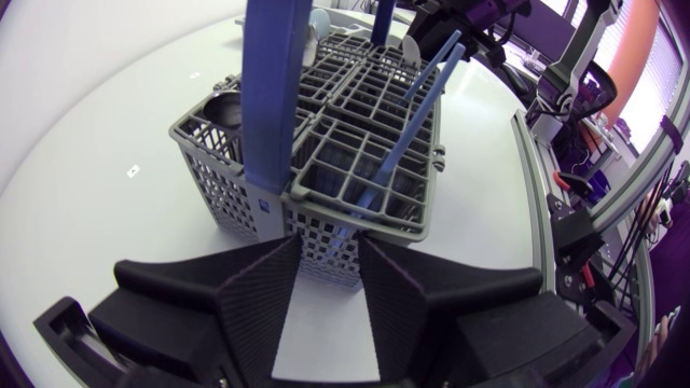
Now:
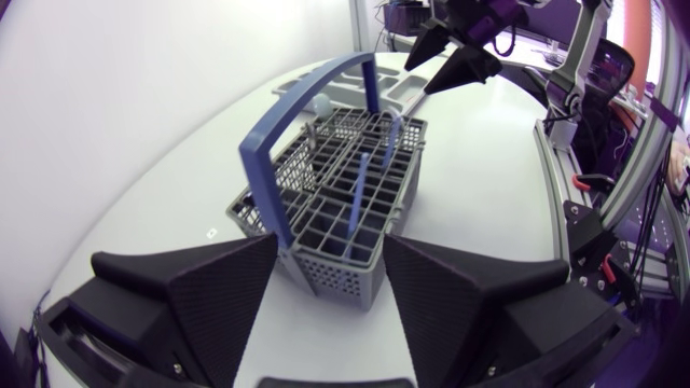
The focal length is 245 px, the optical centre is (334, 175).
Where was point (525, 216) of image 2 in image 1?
[502, 204]
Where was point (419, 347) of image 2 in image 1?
on the gripper
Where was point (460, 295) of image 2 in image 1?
on the gripper
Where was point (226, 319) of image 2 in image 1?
on the gripper
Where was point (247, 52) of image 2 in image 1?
out of view
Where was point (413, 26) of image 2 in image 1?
out of view
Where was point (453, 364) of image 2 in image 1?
on the gripper
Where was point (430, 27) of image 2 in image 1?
out of view
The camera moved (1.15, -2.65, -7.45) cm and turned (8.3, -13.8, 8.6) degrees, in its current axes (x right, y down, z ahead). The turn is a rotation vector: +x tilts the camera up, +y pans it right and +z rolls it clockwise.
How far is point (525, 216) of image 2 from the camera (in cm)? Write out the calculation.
Match in image 1: (502, 204)
Lens distortion: too large to triangulate
Depth ≈ 29.3 cm
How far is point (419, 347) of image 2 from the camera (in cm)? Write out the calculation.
Match in image 1: it moves with the camera, so can't triangulate
Depth ≈ 6.4 cm
